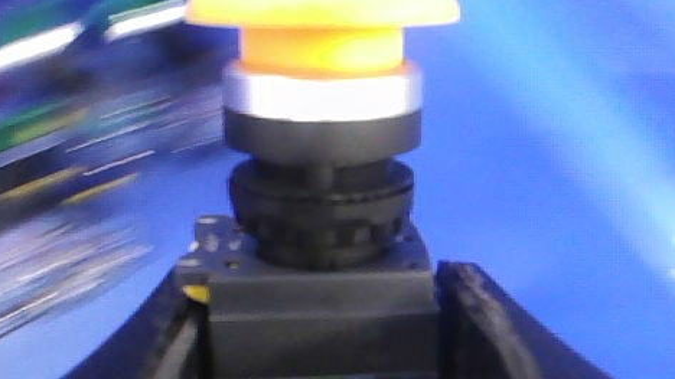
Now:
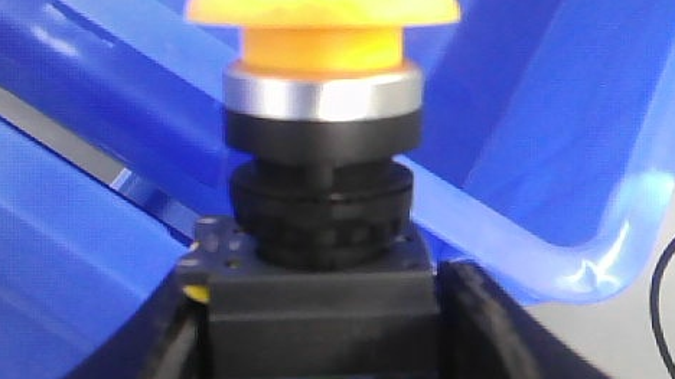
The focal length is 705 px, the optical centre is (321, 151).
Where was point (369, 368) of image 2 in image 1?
moved
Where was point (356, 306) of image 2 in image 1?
moved
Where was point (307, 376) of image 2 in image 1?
moved
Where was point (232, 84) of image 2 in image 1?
moved
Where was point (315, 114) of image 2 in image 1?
moved
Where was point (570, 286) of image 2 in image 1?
out of view
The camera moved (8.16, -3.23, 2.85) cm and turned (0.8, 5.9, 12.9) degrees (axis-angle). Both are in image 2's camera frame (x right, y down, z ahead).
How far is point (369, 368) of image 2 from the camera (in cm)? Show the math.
Same point in image 1: it moved, so can't triangulate
Estimated depth ≈ 10.0 cm
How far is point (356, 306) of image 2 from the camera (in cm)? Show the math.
Same point in image 1: it moved, so can't triangulate
Estimated depth ≈ 9.9 cm
